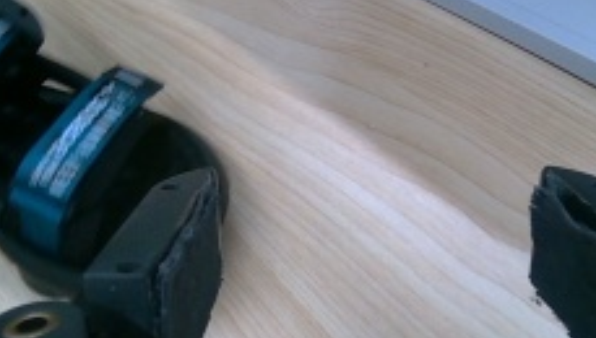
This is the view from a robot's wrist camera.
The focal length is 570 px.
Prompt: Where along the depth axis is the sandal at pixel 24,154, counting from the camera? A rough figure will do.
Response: about 21 cm

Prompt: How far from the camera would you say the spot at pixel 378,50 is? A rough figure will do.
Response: about 27 cm

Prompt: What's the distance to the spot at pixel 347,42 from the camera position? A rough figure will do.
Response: about 27 cm

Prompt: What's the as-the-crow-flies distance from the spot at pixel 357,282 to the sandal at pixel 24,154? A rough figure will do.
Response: about 13 cm

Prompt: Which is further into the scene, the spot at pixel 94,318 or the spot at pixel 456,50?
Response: the spot at pixel 456,50

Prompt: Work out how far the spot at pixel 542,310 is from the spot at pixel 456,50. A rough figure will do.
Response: about 12 cm

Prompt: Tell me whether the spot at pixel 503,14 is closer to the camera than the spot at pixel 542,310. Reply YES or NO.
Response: NO

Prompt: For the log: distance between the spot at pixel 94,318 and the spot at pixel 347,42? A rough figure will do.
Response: about 23 cm

